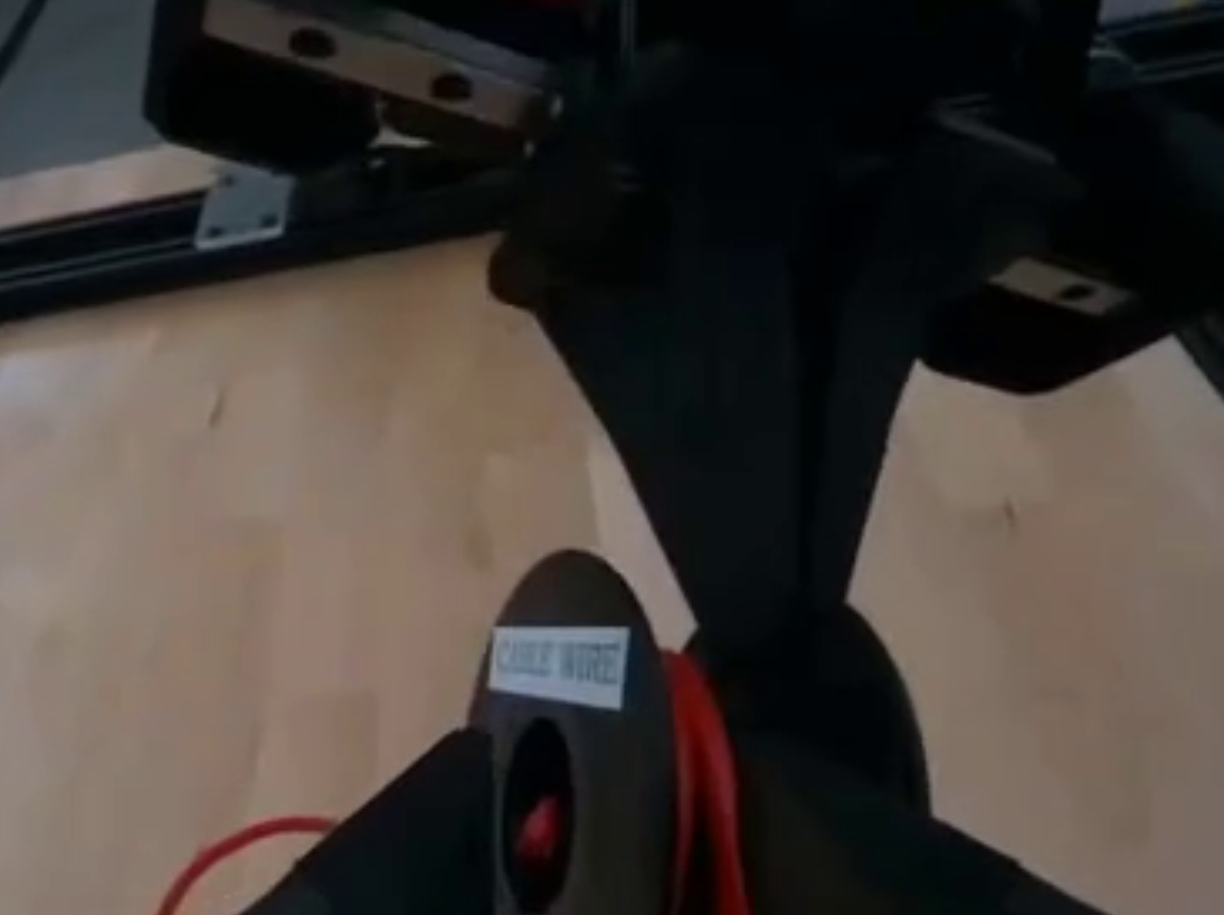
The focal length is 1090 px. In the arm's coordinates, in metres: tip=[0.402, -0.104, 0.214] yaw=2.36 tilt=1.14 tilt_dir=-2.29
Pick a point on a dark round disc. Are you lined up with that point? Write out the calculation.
Dark round disc: pixel (568, 708)
Spot straight below the gripper: (620, 785)
Gap right in the image ≈ -0.006 m
Gap up in the image ≈ 0.014 m
Image right, in the arm's axes = (cos(yaw), sin(yaw)) = (cos(2.36), sin(2.36)) = (-0.710, 0.704)
Image up, in the arm's axes = (-sin(yaw), cos(yaw)) = (-0.704, -0.710)
Move = gap right × image right + gap up × image up = -0.006 × (-0.710, 0.704) + 0.014 × (-0.704, -0.710) = (-0.006, -0.014) m
Goal = tip + move = (0.402, -0.104) + (-0.006, -0.014) = (0.396, -0.118) m
Distance to move = √((-0.006)² + (-0.014)²) = 0.015 m
Lined up (within 0.02 m)? 0.015 < 0.02, so yes
